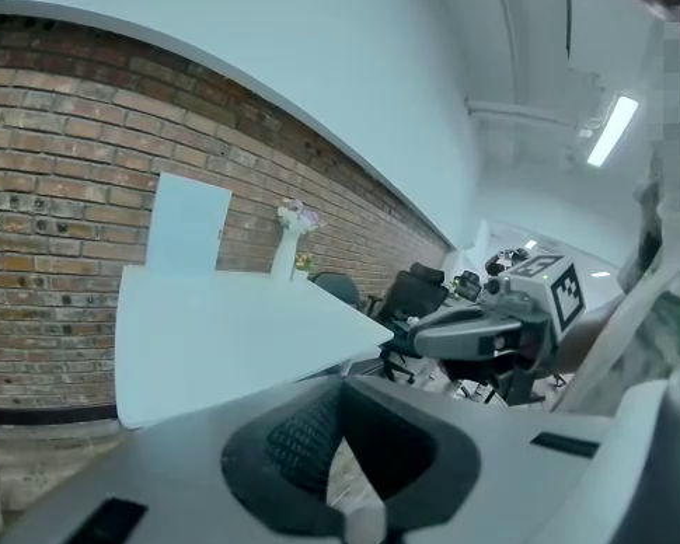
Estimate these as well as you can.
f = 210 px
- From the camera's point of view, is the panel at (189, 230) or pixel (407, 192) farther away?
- Pixel (407, 192).
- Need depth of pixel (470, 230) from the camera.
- 3.3 meters.
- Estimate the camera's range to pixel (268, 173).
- 0.8 meters.
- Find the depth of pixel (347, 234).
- 1.3 meters.
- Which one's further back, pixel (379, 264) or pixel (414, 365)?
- Pixel (414, 365).
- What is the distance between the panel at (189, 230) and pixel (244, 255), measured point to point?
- 0.3 meters.
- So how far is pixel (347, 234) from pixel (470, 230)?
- 2.9 meters.
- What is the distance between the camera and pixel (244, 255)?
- 0.9 meters.
